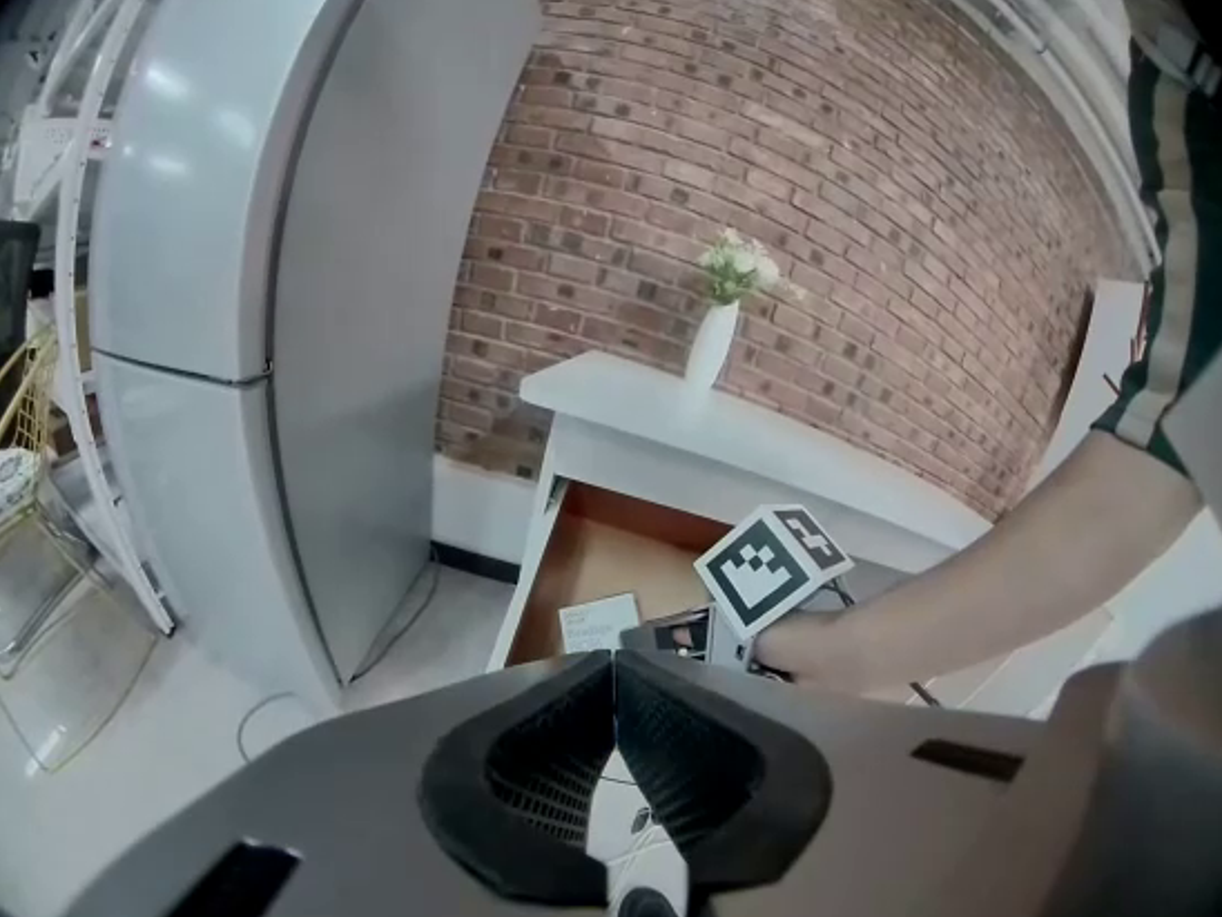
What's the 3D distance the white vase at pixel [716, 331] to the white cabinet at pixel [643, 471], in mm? 507
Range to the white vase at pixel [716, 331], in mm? 668
